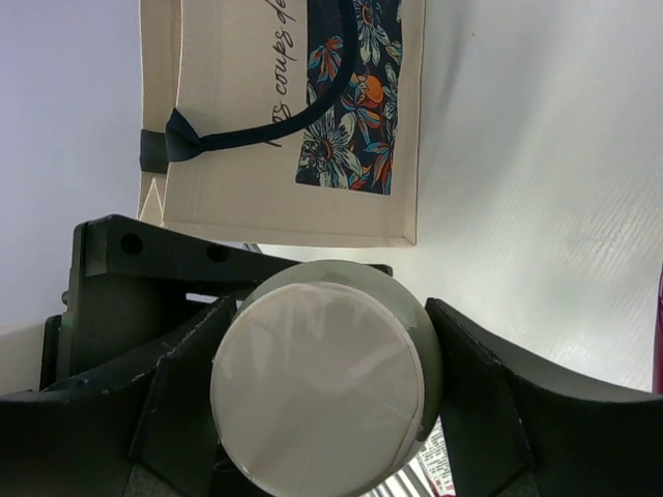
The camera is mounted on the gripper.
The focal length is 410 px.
> Where in the image do you see a pale green bottle, and how far from the camera (in centimeters)? Write absent for anything that's not in the picture.
(321, 388), 8.8 centimeters
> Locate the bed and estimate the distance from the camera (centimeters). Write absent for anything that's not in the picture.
absent
> nearer the camera? point (68, 180) or point (607, 72)
Point (607, 72).
